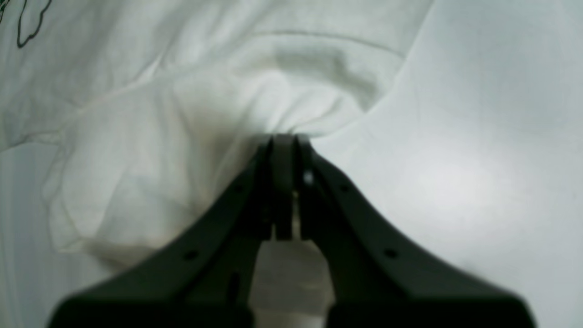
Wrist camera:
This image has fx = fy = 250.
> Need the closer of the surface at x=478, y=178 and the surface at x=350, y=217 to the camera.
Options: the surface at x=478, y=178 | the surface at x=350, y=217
the surface at x=350, y=217
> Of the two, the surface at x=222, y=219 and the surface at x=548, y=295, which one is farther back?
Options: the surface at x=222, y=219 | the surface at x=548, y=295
the surface at x=548, y=295
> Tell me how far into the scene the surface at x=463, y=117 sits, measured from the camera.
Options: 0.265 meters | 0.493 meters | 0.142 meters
0.142 meters
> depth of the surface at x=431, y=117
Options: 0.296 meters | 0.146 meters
0.146 meters
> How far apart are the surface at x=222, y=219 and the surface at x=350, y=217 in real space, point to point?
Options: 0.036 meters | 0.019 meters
0.036 meters
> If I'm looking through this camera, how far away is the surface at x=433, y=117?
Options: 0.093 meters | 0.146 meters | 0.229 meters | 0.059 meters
0.146 meters
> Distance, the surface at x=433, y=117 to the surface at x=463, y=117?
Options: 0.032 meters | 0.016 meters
0.016 meters
